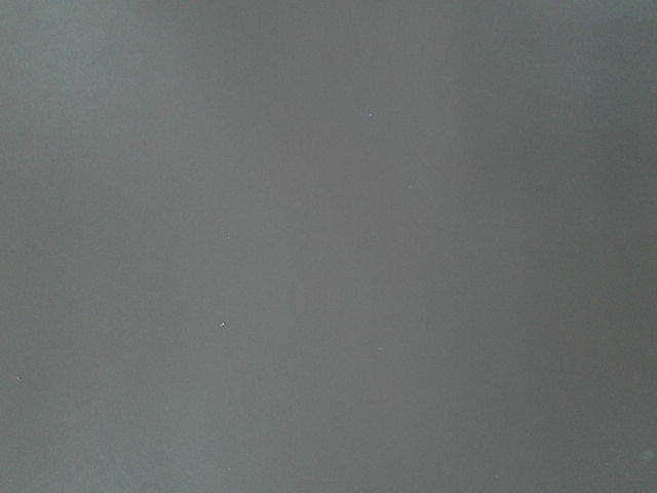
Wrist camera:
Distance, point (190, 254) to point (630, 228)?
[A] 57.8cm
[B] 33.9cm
B
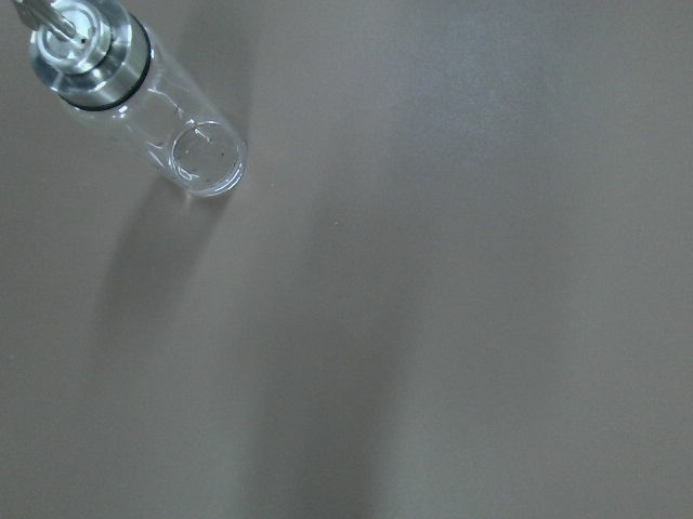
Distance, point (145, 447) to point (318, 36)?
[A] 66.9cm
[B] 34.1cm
B
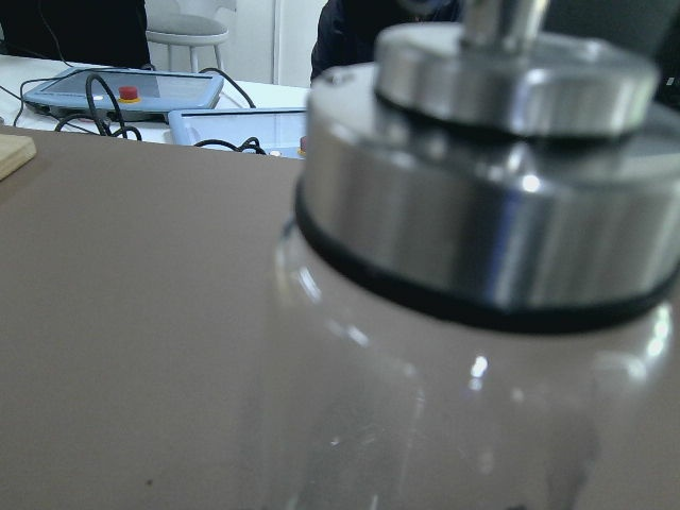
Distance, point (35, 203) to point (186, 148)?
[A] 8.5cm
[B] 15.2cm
B
